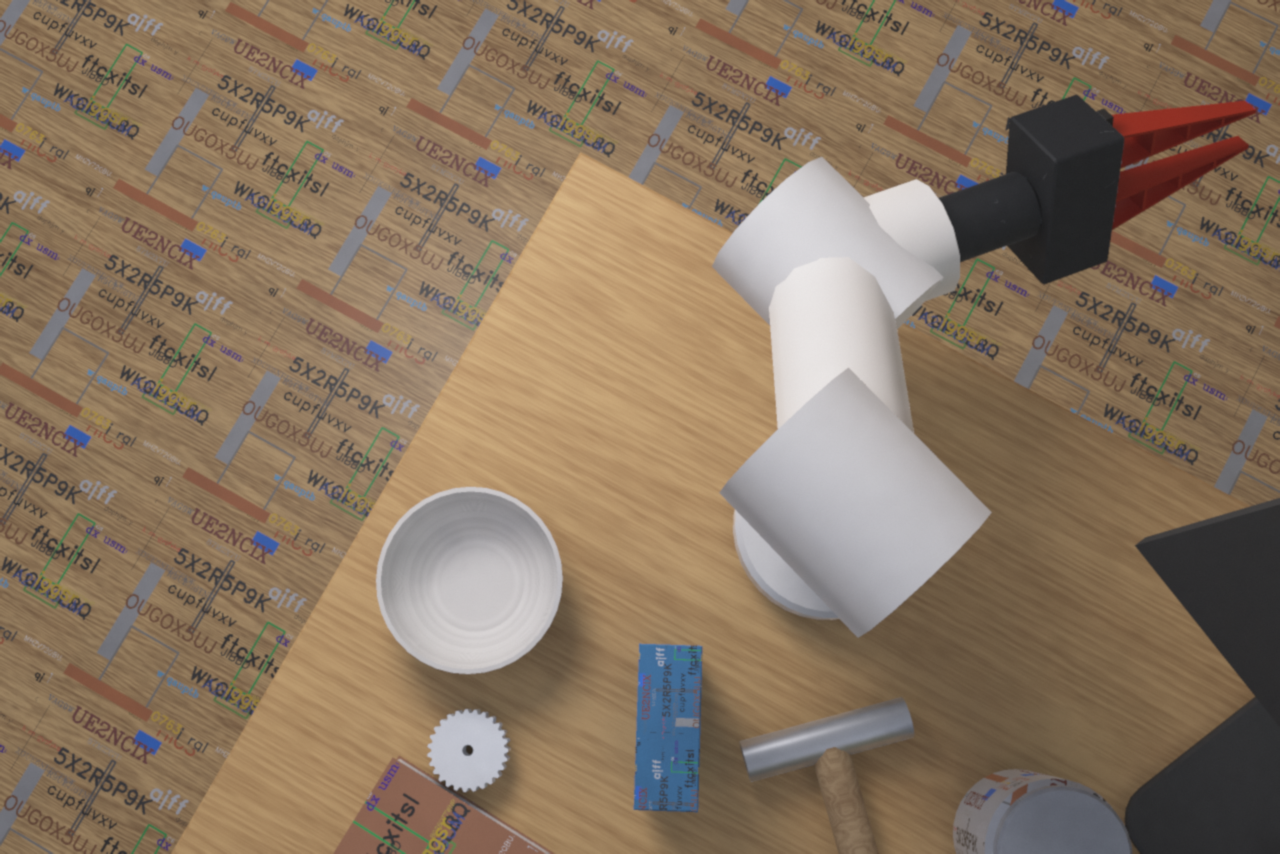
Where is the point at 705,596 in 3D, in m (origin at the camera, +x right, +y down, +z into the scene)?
(0.044, 0.114, 1.025)

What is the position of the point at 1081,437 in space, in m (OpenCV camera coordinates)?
(0.300, 0.007, 1.040)

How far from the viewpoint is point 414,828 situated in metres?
0.978

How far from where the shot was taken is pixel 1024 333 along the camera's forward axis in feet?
5.629

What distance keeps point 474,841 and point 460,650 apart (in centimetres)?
12.2

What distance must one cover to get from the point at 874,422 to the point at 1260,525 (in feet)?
0.605

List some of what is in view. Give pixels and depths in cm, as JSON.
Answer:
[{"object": "bowl", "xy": [469, 580], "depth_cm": 102.4}, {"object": "gear", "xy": [456, 755], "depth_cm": 99.1}]

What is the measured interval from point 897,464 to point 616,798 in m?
0.367

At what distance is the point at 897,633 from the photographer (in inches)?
40.14

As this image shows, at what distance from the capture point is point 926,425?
104.2 centimetres

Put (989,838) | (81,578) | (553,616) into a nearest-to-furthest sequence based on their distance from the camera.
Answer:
(989,838) → (553,616) → (81,578)

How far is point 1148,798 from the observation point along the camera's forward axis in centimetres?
99.0

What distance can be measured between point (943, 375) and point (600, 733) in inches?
13.21

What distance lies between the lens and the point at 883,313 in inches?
33.70

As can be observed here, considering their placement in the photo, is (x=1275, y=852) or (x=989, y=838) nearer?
(x=989, y=838)

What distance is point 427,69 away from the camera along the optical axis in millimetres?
1775

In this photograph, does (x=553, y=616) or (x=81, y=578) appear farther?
(x=81, y=578)

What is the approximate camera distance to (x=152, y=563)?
5.525 ft
